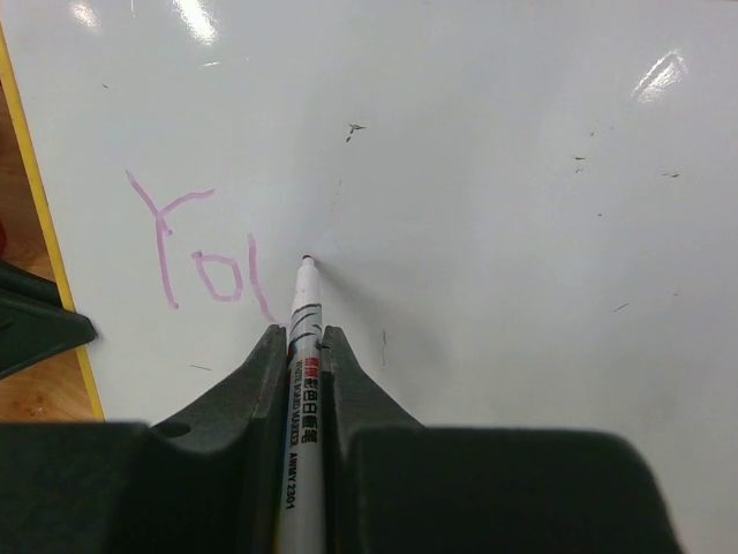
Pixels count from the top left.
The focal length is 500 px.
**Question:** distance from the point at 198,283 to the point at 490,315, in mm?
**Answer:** 122

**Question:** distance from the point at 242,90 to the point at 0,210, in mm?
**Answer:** 372

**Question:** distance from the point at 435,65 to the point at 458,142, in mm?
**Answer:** 25

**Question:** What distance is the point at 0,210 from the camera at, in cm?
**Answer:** 40.9

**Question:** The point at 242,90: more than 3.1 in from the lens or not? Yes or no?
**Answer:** yes

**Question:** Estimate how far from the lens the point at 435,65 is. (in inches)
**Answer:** 6.1

